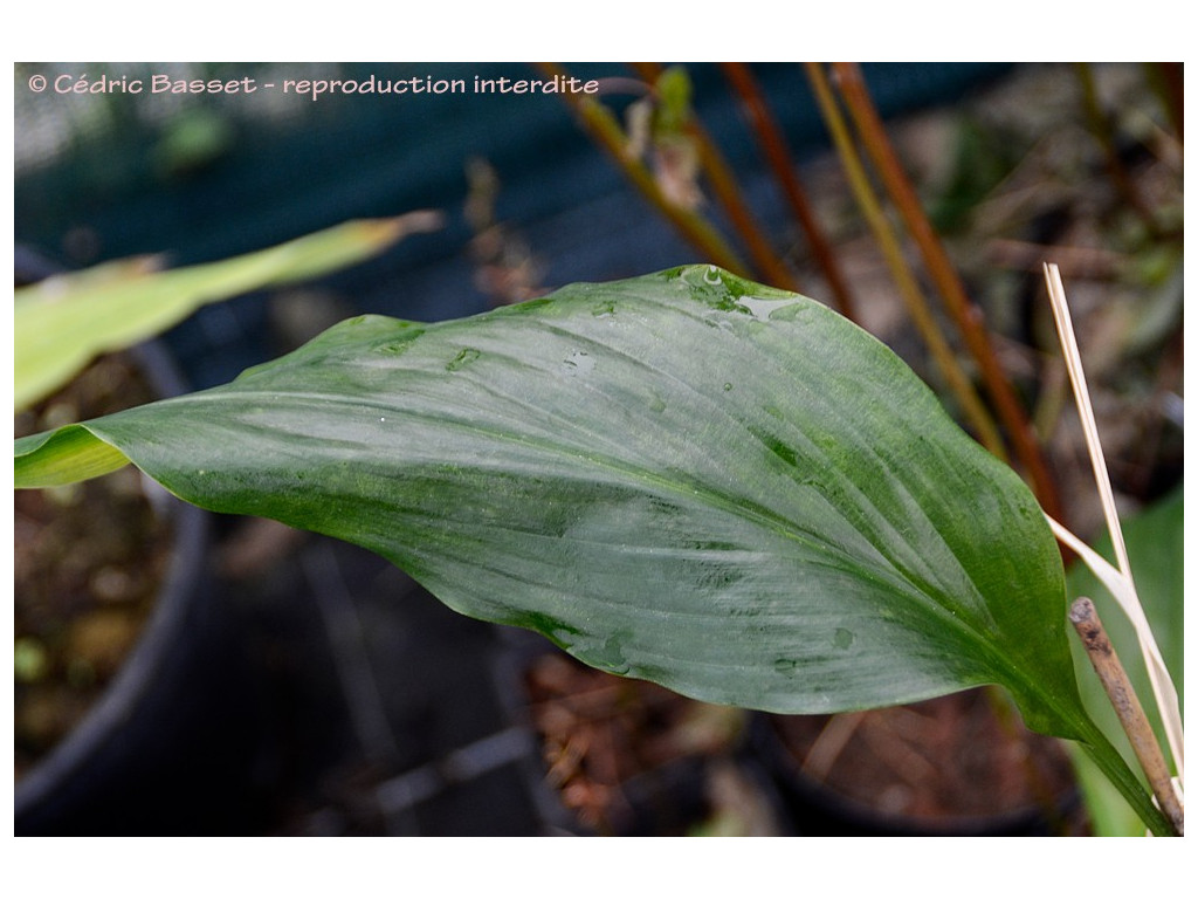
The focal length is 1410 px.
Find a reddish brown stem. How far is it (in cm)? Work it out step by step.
Location: (948, 282)
Edge pixels: (840, 62), (1059, 519)
Size in the image = √((1059 − 840)² + (519 − 62)²) = 507 px
Physical size ≈ 17.0 cm
Depth = focal length × physical size ÷ size in the image = 1410 × 17.0 ÷ 507 = 47.3 cm
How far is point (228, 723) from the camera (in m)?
0.701
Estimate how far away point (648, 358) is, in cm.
35.6
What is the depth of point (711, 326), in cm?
35.5
